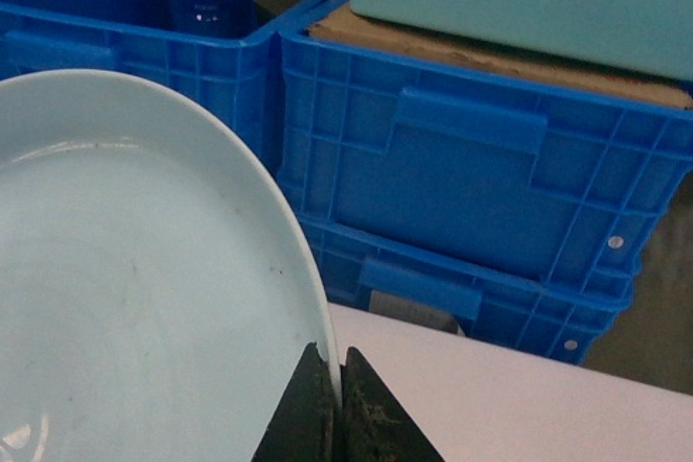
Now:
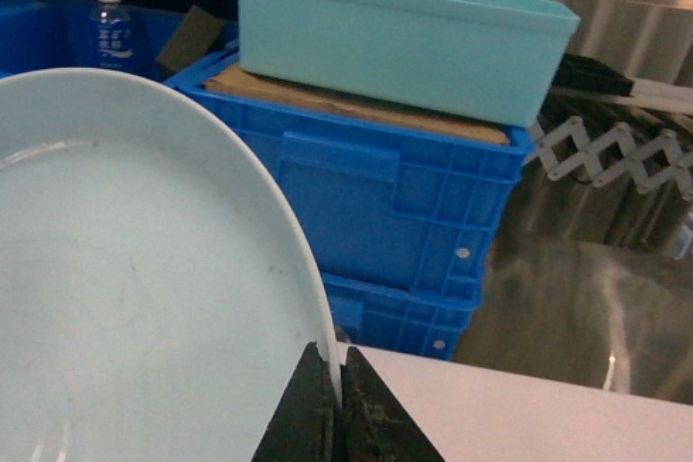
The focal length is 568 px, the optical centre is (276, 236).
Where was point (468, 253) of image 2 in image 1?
[623, 243]
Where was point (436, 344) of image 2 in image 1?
[567, 344]
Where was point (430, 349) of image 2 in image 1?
[559, 350]
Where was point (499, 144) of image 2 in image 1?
[683, 109]
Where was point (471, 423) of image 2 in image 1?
[613, 450]
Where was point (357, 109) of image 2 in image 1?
[492, 61]
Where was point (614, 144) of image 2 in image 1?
out of view
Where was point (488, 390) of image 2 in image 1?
[635, 409]
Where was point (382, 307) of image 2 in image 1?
[505, 298]
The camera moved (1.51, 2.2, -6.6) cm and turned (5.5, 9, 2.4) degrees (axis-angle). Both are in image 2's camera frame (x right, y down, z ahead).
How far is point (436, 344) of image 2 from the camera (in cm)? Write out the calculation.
Match in image 1: (567, 344)
Lens distortion: small
Without the rotation = (567, 344) rotated by (-5.5, -9, -2.4) degrees = (472, 383)
Shift in y = 383 - 344 = 39 px
Pixels from centre = 383 - 236 = 147 px
Depth = (focal length * move down - pixels from centre * move ahead) / shift = (568 * 2.2 - 147 * (-6.6)) / 39 = (1249.6 - (-970.2)) / 39 = 2219.8 / 39 = 56.9 cm
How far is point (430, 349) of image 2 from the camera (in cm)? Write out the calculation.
Match in image 1: (559, 350)
Lens distortion: small
Without the rotation = (559, 350) rotated by (-5.5, -9, -2.4) degrees = (465, 389)
Shift in y = 389 - 349 = 40 px
Pixels from centre = 389 - 236 = 153 px
Depth = (focal length * move down - pixels from centre * move ahead) / shift = (568 * 2.2 - 153 * (-6.6)) / 40 = (1249.6 - (-1009.8)) / 40 = 2259.4 / 40 = 56.5 cm
